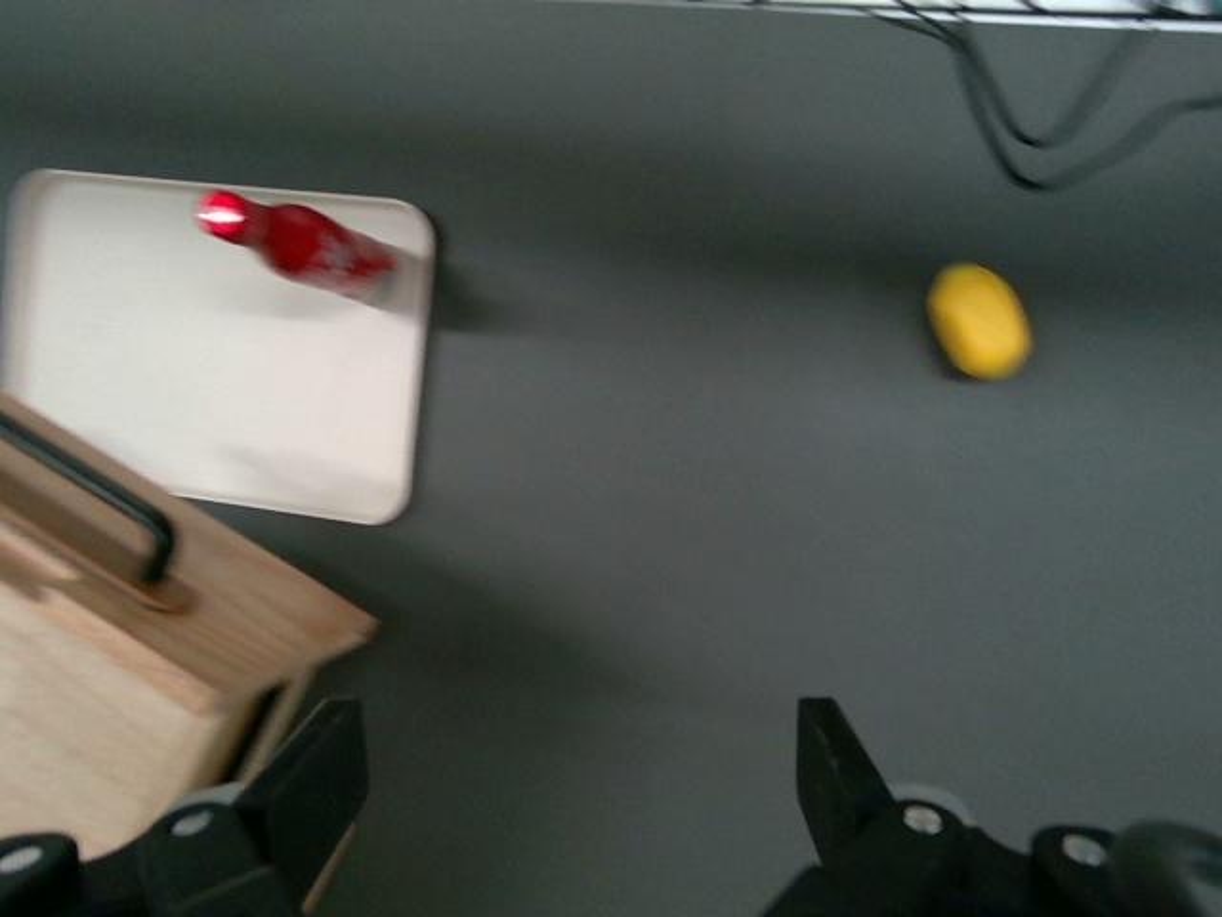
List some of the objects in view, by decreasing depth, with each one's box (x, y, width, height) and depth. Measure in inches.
- white tray: [2, 170, 433, 353]; 25.0 in
- yellow lemon: [928, 264, 105, 116]; 20.4 in
- red bottle: [197, 191, 198, 111]; 19.1 in

